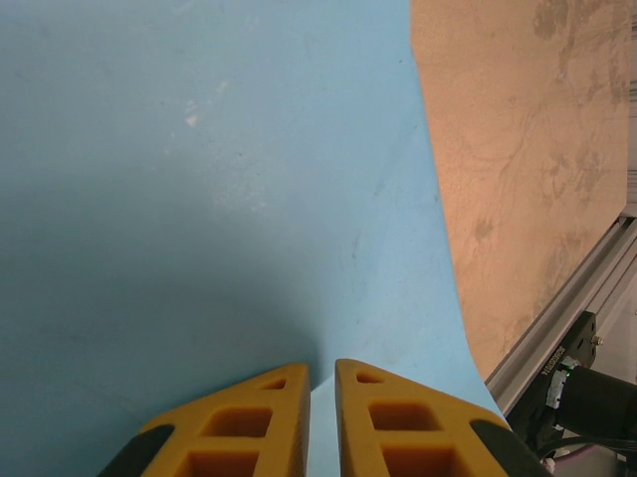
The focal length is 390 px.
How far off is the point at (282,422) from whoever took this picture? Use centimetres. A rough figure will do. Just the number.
6
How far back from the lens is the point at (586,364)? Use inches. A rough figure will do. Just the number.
17
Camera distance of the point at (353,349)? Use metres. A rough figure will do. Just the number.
0.10
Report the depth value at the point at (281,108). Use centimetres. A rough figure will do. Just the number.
7
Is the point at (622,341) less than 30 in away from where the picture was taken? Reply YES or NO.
YES
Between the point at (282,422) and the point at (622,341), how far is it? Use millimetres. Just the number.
667
